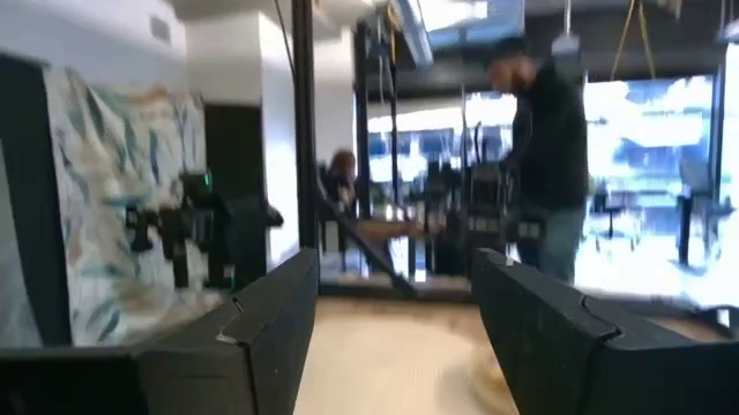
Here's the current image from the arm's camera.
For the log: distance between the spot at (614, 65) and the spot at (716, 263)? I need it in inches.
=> ~91.5 in.
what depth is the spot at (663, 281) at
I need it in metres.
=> ~3.438 m.
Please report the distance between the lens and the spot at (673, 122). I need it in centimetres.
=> ~393.8 cm.
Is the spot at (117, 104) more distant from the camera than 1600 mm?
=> Yes.
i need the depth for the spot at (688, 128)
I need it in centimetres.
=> ~391.8 cm.
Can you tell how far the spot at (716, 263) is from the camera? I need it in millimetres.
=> ~3868 mm.
